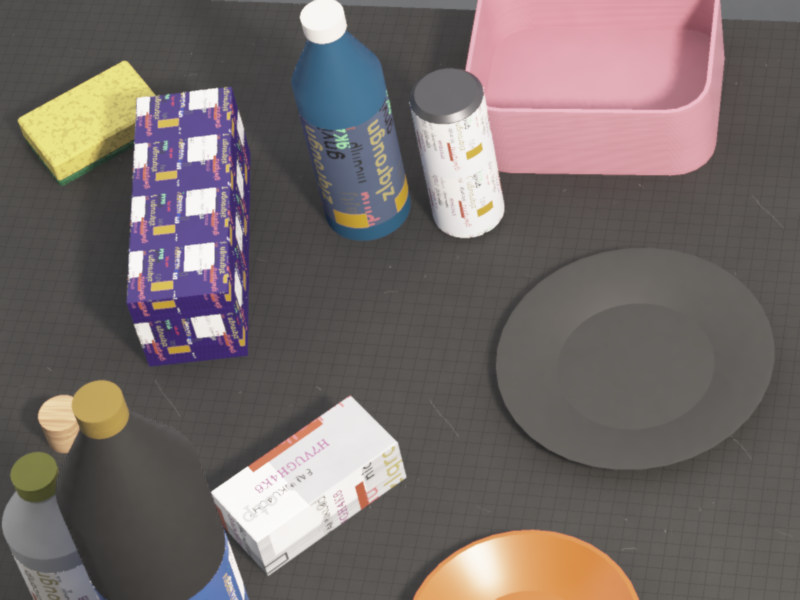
the cylinder @ x=59, y=423 to the sponge @ x=86, y=123 dist: 0.29 m
the spot at x=333, y=448 observed depth: 1.83 m
3D distance between the spot at x=303, y=225 and the box @ x=190, y=228: 0.12 m
